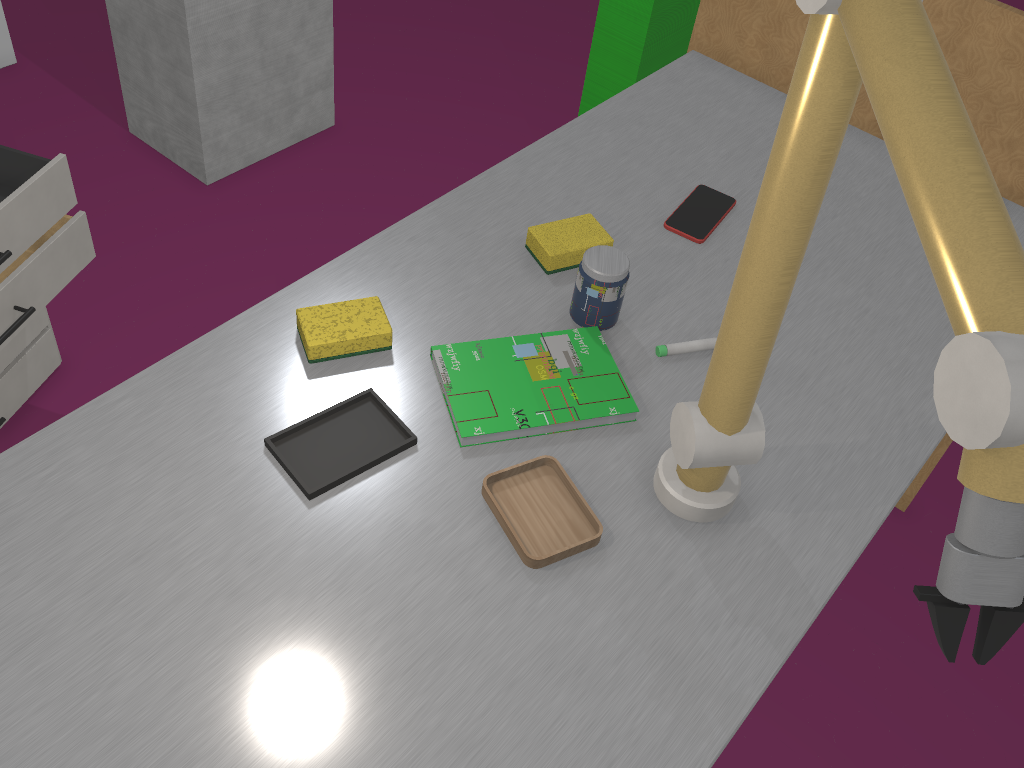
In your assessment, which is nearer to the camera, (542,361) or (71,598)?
(71,598)

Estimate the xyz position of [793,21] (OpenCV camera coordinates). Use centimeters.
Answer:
(52.6, -67.7, 184.3)

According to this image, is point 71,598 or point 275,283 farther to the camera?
point 275,283

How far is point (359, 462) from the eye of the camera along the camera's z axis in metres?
1.175

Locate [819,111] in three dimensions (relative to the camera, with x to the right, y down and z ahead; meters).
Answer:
(0.266, -0.235, 0.852)

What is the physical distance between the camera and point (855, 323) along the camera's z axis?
146.8 cm

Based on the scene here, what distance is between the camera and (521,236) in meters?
1.518

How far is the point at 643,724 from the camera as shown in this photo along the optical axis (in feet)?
3.258

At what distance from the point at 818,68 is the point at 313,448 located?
2.287 feet

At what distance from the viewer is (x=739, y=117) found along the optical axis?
1844 millimetres

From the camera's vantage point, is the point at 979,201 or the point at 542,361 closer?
the point at 979,201

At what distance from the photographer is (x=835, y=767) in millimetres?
1827

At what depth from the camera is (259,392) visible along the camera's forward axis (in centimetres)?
123.7

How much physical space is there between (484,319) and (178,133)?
174.7 cm

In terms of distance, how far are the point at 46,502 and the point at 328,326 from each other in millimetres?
394

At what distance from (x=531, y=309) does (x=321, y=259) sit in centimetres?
136.8

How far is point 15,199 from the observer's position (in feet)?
5.616
